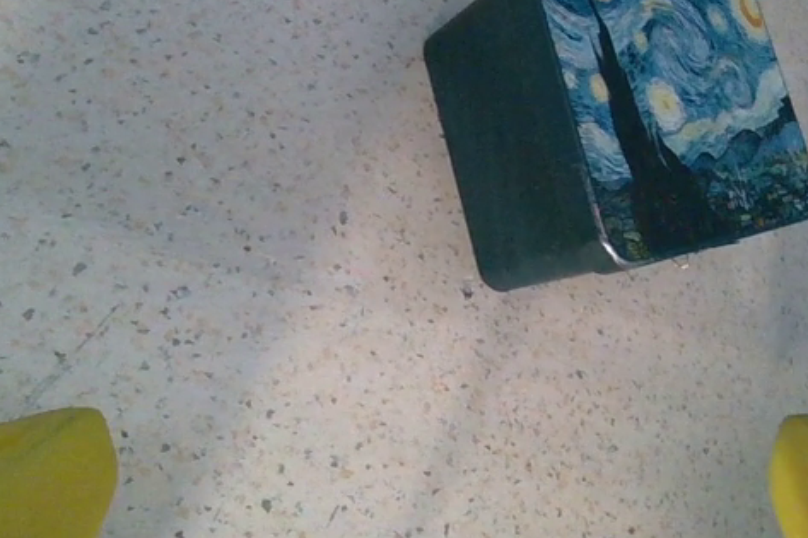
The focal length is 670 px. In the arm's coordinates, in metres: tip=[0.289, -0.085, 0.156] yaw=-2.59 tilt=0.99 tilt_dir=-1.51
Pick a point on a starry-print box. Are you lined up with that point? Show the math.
Starry-print box: at (619, 116)
Going straight down, the gripper lands at: (167, 445)
Offset right in the picture ≈ 0.131 m
Offset up in the picture ≈ 0.120 m
Picture right, in the arm's axes = (cos(yaw), sin(yaw)) = (cos(-2.59), sin(-2.59)) = (-0.852, -0.524)
Picture up, in the arm's axes = (-sin(yaw), cos(yaw)) = (0.524, -0.852)
Move = offset right × picture right + offset up × picture up = 0.131 × (-0.852, -0.524) + 0.120 × (0.524, -0.852) = (-0.049, -0.171) m
Goal = tip + move = (0.289, -0.085) + (-0.049, -0.171) = (0.240, -0.256) m
Distance to move = √((-0.049)² + (-0.171)²) = 0.178 m
Lined up (within 0.02 m)? 0.178 ≥ 0.02, so no
